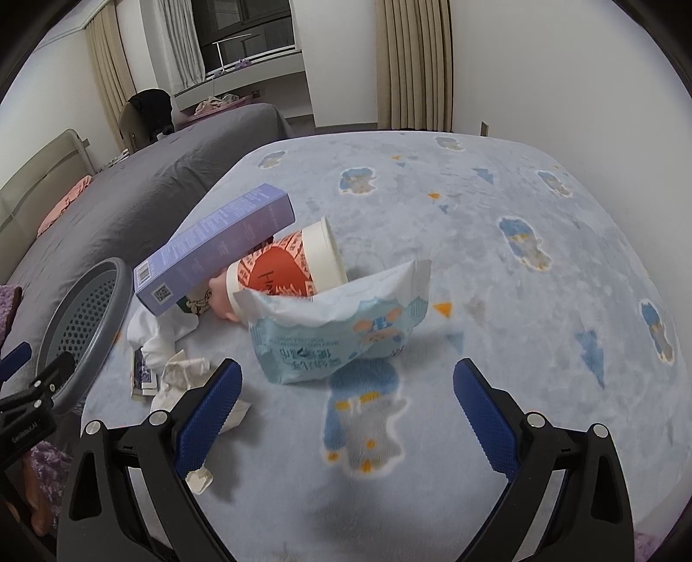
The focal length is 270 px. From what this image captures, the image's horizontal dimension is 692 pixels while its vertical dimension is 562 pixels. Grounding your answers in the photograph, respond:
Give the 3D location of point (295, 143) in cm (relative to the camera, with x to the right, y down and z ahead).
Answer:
(-11.2, -32.4, 49.5)

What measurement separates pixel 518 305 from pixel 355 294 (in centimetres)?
15.1

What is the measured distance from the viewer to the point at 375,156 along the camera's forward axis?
39.7cm

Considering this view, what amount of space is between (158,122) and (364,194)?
2.166 m

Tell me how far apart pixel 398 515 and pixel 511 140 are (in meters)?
1.139

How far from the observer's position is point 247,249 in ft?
0.695

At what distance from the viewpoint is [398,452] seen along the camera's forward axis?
0.139 meters

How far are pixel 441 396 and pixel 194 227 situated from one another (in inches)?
9.24

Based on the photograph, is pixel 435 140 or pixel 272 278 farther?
pixel 435 140

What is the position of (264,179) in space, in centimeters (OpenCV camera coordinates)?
(-13.6, -19.1, 39.2)

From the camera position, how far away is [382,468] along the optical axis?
0.134m

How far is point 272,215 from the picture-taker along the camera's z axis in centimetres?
21.2

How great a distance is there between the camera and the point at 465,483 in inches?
4.70

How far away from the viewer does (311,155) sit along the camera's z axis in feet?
1.416

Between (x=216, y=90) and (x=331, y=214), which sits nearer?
(x=331, y=214)

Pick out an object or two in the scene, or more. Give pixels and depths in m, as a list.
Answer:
- blue snack bag (342,333): 0.139 m
- purple carton (216,248): 0.191 m
- pale blue patterned blanket (519,268): 0.218 m
- tipped orange paper cup (286,268): 0.166 m

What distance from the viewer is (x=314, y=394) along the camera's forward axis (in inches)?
6.70

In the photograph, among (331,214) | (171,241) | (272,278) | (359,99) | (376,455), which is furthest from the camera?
(359,99)
